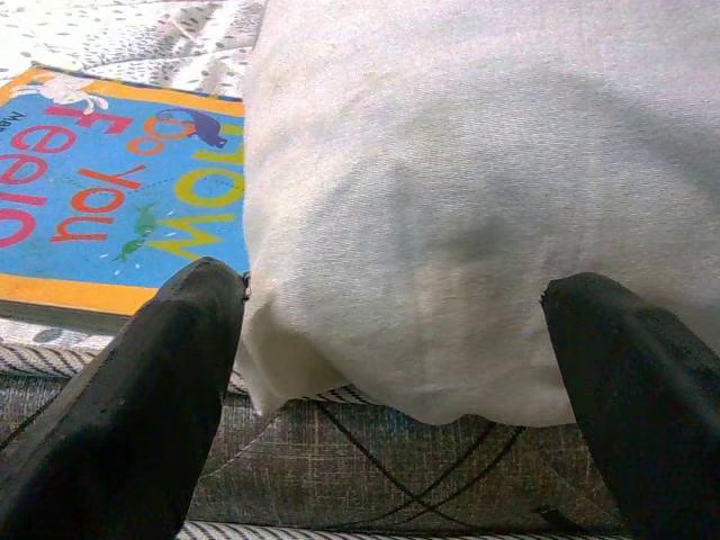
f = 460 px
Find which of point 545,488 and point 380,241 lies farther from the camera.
point 545,488
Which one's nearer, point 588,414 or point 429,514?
point 588,414
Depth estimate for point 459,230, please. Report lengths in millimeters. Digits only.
93
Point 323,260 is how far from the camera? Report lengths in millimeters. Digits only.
97
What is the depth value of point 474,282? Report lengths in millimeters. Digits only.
96
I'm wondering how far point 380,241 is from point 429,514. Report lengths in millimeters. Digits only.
119
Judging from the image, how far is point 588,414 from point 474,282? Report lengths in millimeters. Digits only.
32
